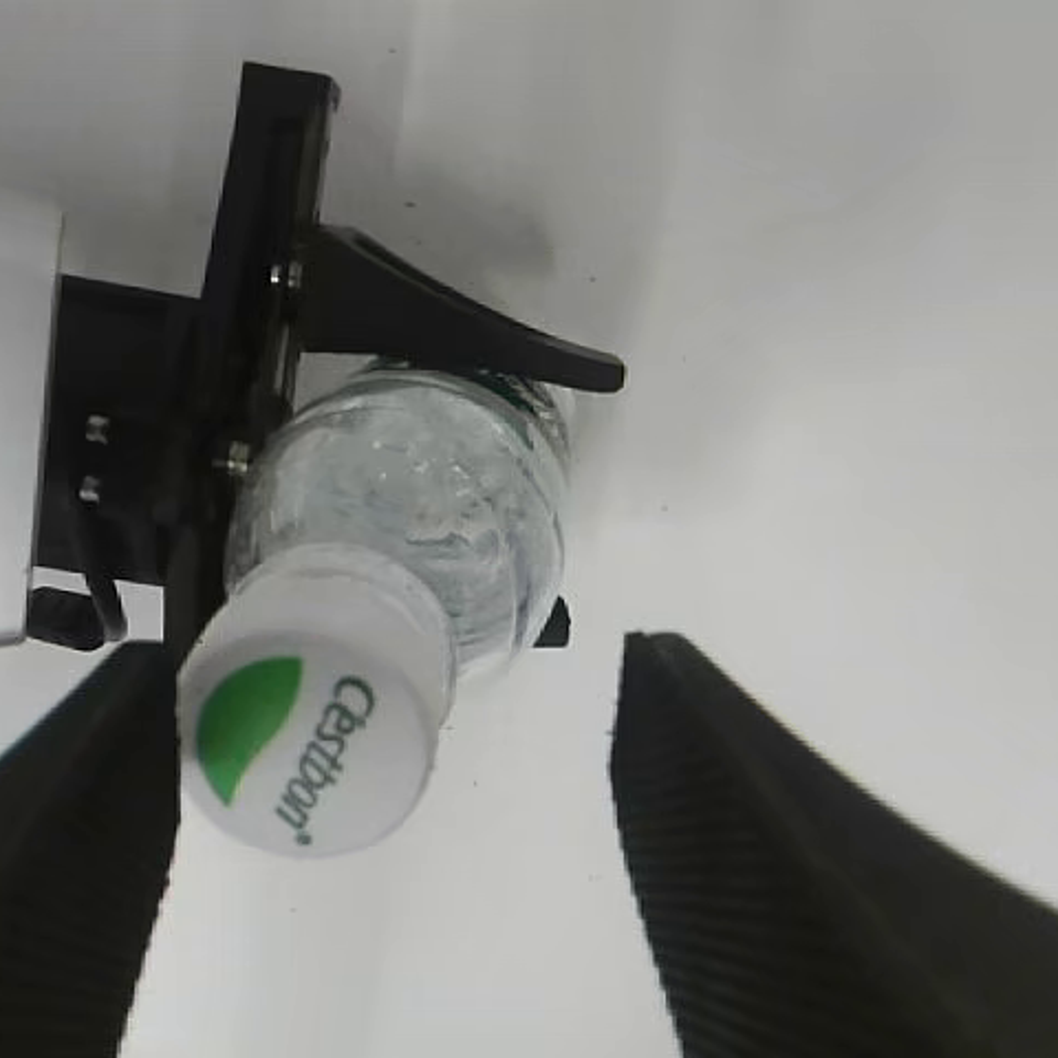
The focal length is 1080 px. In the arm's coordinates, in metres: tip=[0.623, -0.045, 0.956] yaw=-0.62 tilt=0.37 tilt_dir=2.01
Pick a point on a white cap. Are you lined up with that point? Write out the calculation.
White cap: at (318, 682)
Going straight down, the gripper lands at: (398, 715)
Gap right in the picture ≈ -0.007 m
Gap up in the picture ≈ 0.008 m
Picture right, in the arm's axes = (cos(yaw), sin(yaw)) = (cos(-0.62), sin(-0.62)) = (0.814, -0.581)
Picture up, in the arm's axes = (-sin(yaw), cos(yaw)) = (0.581, 0.814)
Move = gap right × picture right + gap up × picture up = -0.007 × (0.814, -0.581) + 0.008 × (0.581, 0.814) = (-0.001, 0.011) m
Target = tip + move = (0.623, -0.045) + (-0.001, 0.011) = (0.622, -0.034) m
Length of the move = √((-0.001)² + 0.011²) = 0.011 m
Lined up (within 0.02 m)? 0.011 < 0.02, so yes
